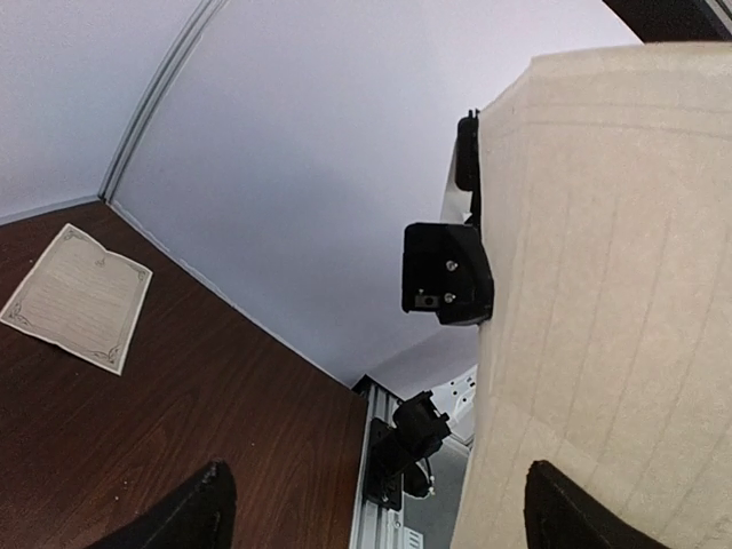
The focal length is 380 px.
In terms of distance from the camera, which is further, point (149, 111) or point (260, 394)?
point (149, 111)

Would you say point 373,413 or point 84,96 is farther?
point 373,413

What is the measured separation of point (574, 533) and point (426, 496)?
0.627m

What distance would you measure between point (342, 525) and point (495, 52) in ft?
2.639

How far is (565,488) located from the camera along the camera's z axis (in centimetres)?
7.3

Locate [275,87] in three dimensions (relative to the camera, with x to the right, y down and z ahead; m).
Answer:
(-0.187, -0.367, 0.633)

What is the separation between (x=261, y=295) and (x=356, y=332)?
20.8cm

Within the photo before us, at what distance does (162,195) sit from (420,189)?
20.68 inches

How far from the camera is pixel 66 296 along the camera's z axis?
425 millimetres

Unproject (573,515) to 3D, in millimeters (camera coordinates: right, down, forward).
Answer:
(42, 49, 64)

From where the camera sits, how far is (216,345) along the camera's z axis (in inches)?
23.11

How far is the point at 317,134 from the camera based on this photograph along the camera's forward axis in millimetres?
658

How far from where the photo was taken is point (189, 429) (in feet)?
1.395

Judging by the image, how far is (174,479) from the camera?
0.354 metres

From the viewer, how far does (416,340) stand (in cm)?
78.5

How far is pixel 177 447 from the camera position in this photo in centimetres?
39.1
